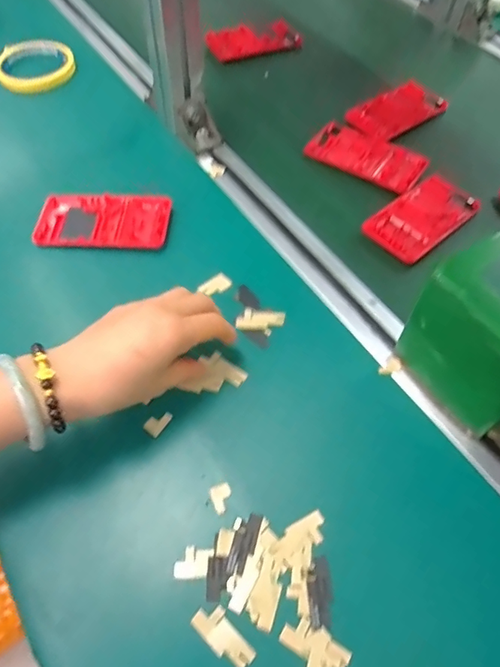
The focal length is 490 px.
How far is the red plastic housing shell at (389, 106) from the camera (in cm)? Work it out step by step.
Endpoints: (344, 118), (447, 102)
Actual size ≈ 12.1 cm
Size in pixels = sqrt((447 - 344)^2 + (118 - 102)^2) = 104 px
Distance from the camera = focal length * actual size / size in pixels = 490 * 12.1 / 104 = 57.0 cm
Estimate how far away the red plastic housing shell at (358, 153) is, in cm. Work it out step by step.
Endpoints: (313, 136), (418, 179)
Actual size ≈ 12.3 cm
Size in pixels = sqrt((418 - 313)^2 + (179 - 136)^2) = 113 px
Distance from the camera = focal length * actual size / size in pixels = 490 * 12.3 / 113 = 53.3 cm
